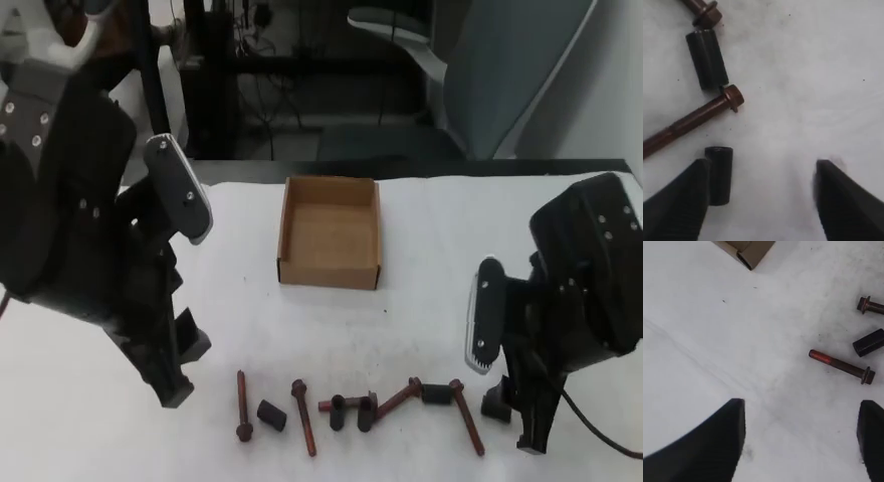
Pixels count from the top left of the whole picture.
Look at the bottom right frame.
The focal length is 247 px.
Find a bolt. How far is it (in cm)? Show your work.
Location: (841, 366)
Opposite edges: (819, 351), (872, 379)
Size in pixels = √((872 - 819)² + (379 - 351)²) = 60 px
True size ≈ 6.4 cm
Depth = focal length × true size / size in pixels = 247 × 6.4 / 60 = 26.3 cm
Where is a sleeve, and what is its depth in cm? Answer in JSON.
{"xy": [871, 342], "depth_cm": 25.7}
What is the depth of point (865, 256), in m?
0.289
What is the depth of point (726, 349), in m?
0.307
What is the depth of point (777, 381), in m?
0.286
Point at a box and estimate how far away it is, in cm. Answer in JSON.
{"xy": [746, 251], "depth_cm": 28.4}
